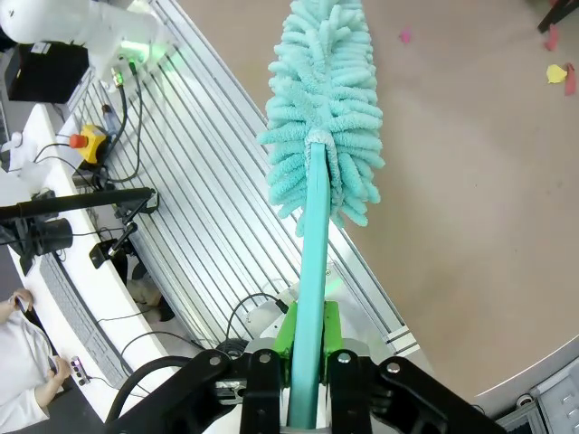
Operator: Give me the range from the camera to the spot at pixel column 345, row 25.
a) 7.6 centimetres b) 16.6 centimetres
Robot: b
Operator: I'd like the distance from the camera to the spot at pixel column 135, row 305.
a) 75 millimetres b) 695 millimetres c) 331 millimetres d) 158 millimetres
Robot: b
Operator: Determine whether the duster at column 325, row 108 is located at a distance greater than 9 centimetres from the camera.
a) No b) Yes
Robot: b
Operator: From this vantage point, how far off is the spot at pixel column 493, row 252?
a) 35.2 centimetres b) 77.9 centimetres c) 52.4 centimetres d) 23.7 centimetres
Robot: a
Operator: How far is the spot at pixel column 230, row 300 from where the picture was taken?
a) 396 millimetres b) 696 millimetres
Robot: b
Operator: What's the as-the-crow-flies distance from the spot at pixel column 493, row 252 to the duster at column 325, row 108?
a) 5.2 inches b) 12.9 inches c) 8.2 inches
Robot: b
